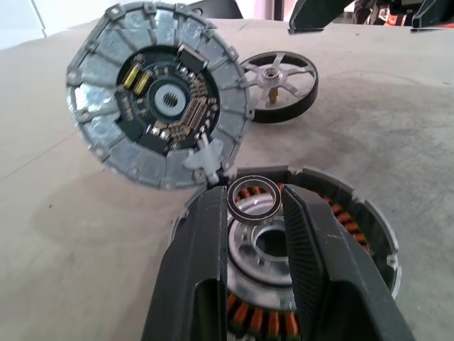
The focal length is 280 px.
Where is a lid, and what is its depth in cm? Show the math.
Position in the image: (159, 106)
Edges: (84, 43), (238, 148)
Size in pixels = √((238 − 84)² + (148 − 43)²) = 186 px
Actual size ≈ 8.5 cm
Depth = focal length × actual size / size in pixels = 280 × 8.5 / 186 = 12.8 cm
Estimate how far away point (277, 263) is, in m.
0.115
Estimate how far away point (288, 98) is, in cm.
24.2
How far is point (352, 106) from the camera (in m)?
0.257
